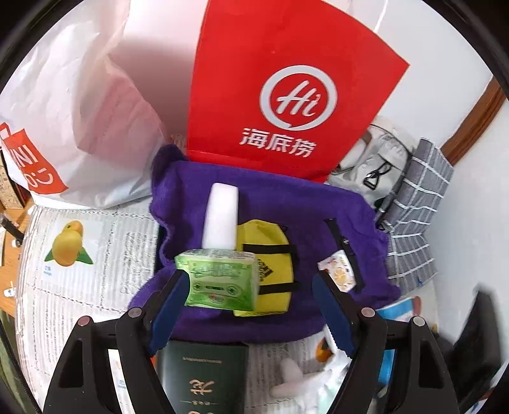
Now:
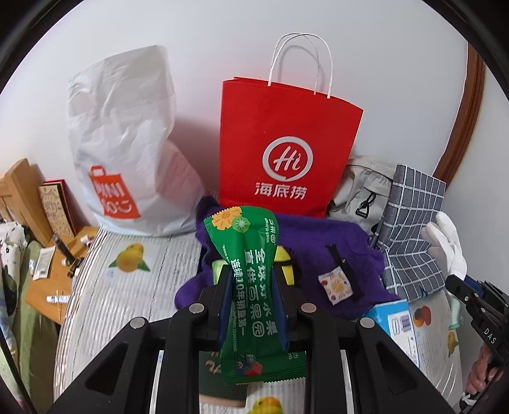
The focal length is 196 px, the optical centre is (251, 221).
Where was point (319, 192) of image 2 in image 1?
[331, 151]
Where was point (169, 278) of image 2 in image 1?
[119, 271]
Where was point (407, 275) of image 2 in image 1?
[406, 261]
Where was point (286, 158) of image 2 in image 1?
[298, 97]
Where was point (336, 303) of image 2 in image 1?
hidden
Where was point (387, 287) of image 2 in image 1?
[389, 278]
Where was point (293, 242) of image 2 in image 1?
[287, 215]
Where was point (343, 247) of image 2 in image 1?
[344, 223]
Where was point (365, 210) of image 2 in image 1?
[374, 181]
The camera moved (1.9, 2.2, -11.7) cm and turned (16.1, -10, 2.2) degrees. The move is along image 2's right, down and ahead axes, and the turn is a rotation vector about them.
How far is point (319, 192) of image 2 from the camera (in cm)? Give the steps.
Same point in image 1: (331, 151)
Lens distortion: too large to triangulate
Depth: about 35.9 cm
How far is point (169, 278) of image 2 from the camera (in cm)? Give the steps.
Same point in image 1: (119, 271)
Lens distortion: too large to triangulate
Depth: about 30.2 cm
